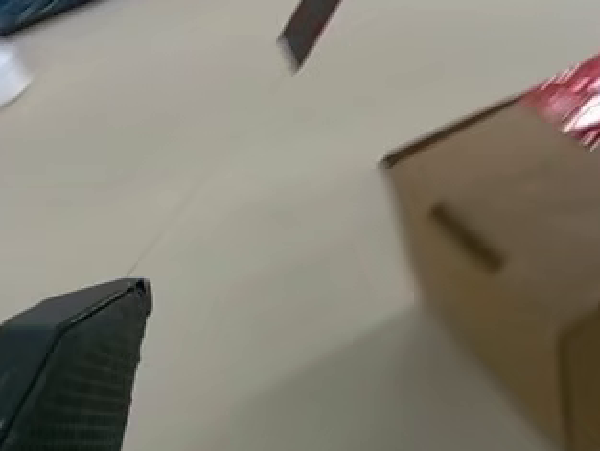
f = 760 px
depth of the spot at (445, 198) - 8.9 in
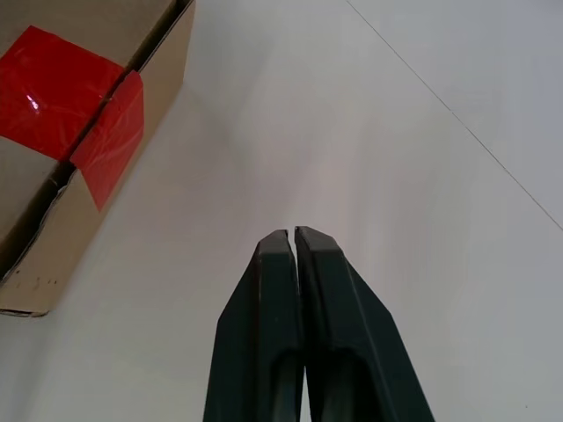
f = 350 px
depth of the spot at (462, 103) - 9.5 in
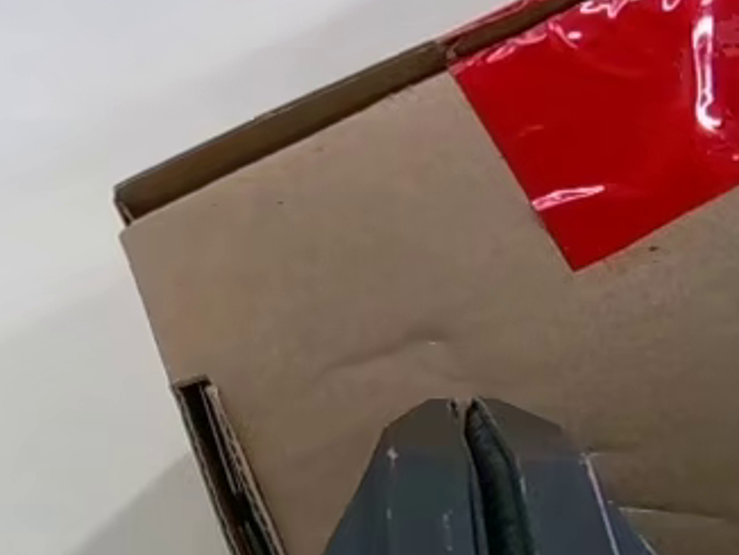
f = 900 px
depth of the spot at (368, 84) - 4.9 in
